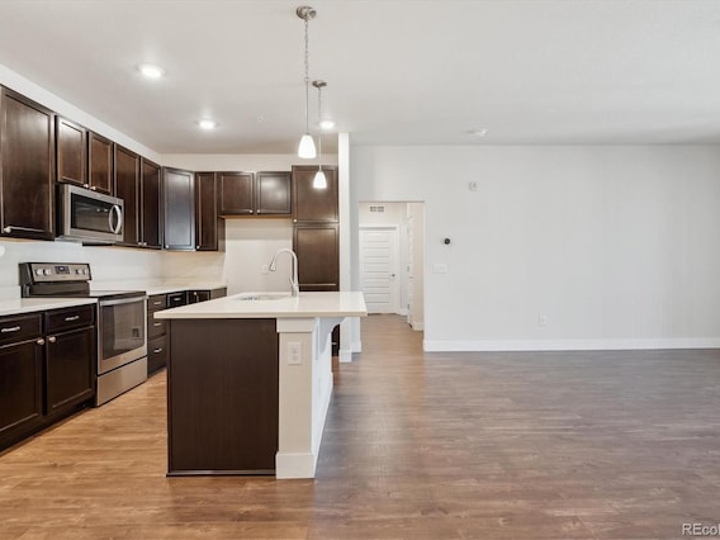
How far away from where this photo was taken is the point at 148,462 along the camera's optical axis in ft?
7.67

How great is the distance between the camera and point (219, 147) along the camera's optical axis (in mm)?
5123

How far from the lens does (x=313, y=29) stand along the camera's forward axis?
2605 mm

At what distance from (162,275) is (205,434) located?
388cm

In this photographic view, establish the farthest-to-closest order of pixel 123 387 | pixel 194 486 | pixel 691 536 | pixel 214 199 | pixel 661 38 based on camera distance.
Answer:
pixel 214 199, pixel 123 387, pixel 661 38, pixel 194 486, pixel 691 536

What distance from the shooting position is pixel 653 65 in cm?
314

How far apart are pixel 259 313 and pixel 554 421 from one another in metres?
2.22

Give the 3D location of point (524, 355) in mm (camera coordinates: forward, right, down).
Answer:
(4975, 2000, 1045)

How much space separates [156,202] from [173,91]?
1.64m

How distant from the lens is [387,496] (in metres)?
1.97

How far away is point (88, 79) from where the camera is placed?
3.24m

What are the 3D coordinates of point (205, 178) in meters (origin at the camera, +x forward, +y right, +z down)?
(5.16, -1.95, -1.16)

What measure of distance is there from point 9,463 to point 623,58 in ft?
15.8

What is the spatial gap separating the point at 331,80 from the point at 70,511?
127 inches

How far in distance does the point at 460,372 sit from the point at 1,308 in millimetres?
3752

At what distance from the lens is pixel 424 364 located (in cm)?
459

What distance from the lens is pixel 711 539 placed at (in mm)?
1670

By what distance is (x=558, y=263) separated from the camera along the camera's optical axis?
5.27m

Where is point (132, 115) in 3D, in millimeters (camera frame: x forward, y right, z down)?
(4055, -2270, -1534)

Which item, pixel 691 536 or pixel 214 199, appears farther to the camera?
pixel 214 199

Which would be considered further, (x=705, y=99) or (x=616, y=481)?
(x=705, y=99)

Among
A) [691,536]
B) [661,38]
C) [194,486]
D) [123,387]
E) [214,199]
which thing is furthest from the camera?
[214,199]

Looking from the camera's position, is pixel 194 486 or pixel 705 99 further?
pixel 705 99
